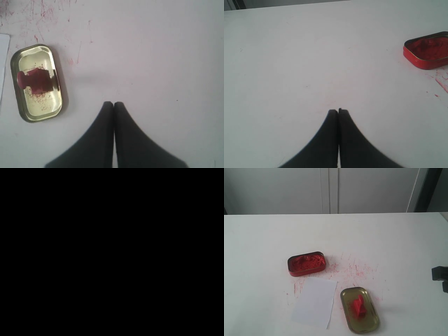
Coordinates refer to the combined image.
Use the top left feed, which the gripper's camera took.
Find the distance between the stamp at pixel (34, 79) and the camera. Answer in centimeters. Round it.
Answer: 29 cm
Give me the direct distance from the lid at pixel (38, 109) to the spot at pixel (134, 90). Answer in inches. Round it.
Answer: 7 in
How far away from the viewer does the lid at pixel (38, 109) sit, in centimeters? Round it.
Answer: 31 cm
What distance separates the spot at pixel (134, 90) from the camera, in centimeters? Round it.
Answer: 28 cm
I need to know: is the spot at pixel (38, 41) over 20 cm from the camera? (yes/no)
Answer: yes
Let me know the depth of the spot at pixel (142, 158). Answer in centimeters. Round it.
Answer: 6 cm
